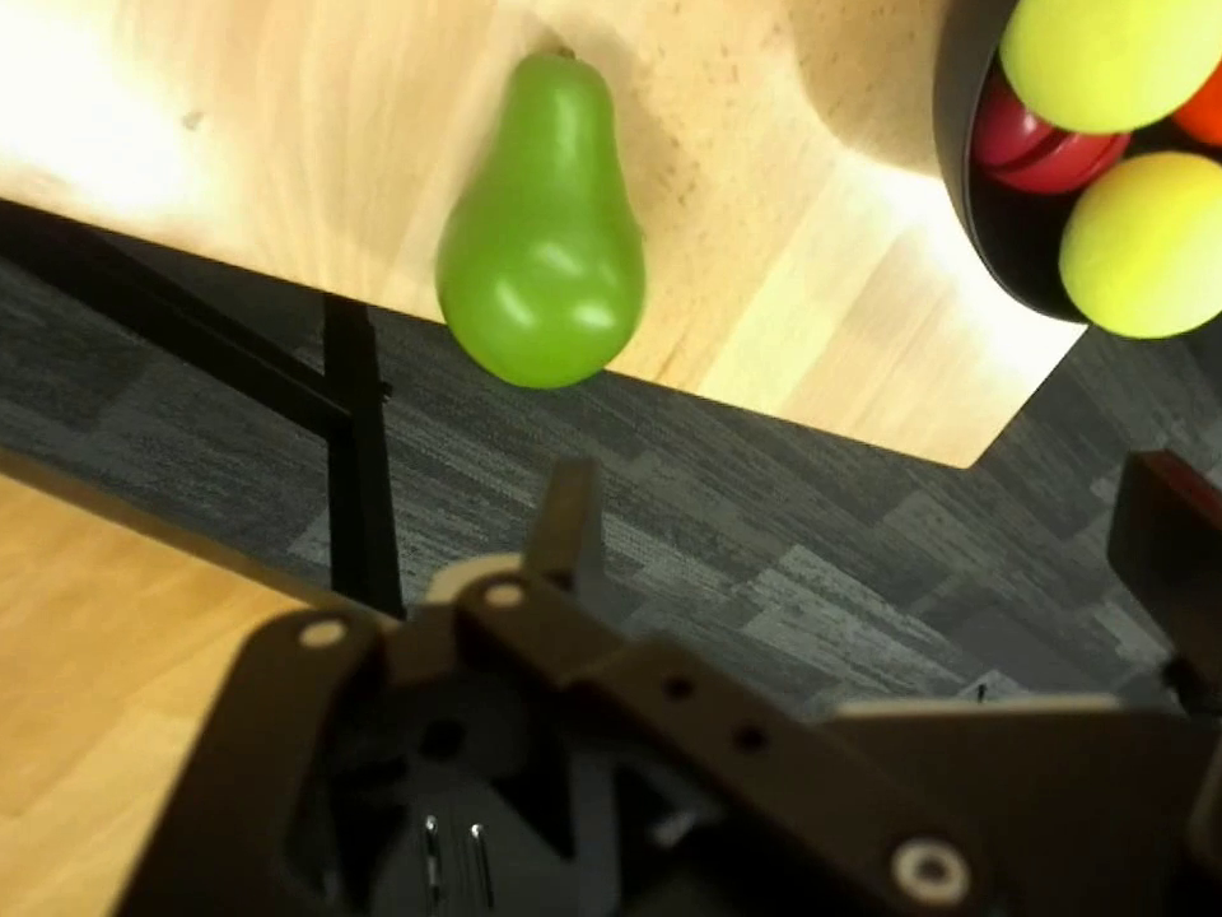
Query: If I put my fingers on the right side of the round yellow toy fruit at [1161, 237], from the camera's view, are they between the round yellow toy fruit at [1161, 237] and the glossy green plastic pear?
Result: No.
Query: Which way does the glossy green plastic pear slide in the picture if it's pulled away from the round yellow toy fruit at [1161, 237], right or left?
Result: Left.
